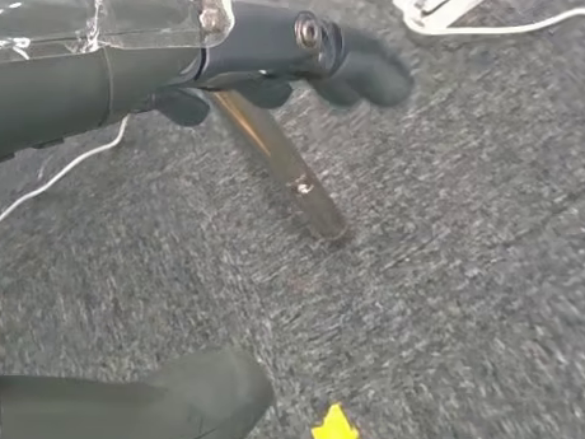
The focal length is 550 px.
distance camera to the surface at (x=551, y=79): 534 mm
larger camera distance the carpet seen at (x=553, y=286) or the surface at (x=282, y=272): The surface at (x=282, y=272)
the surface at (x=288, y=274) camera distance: 518 mm
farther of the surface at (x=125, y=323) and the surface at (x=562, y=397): The surface at (x=125, y=323)
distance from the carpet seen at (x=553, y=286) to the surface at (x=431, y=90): 236 mm
